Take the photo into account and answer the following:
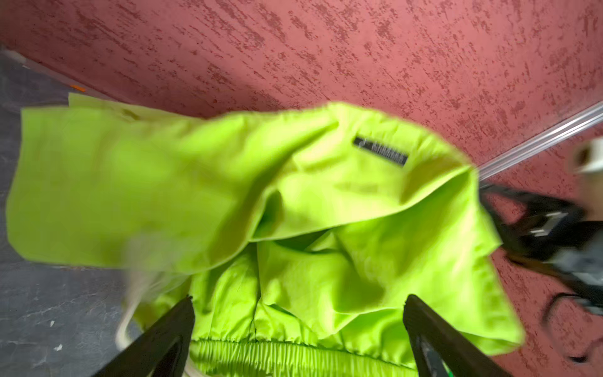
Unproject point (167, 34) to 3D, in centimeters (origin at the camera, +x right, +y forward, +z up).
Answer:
(-24.1, 38.6, 26.1)

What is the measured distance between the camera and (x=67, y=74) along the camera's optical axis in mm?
424

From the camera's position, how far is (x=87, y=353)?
27.2cm

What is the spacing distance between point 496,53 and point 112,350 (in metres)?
0.827

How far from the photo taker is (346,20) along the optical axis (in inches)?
15.01

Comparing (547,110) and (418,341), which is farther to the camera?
(547,110)

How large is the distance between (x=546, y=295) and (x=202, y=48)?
1.004 meters

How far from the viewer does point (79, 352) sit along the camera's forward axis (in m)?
0.268

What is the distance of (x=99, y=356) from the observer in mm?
277

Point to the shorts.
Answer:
(294, 212)

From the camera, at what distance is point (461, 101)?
1.730 ft

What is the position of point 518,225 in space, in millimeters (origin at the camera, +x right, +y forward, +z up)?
(229, 220, -37)

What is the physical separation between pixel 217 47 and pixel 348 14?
0.815 feet

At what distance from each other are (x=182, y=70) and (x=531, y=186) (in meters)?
1.007

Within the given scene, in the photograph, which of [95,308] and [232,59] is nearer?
[95,308]

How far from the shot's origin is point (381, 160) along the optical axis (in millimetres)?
223

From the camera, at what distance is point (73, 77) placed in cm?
42.9

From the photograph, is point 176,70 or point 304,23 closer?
point 304,23
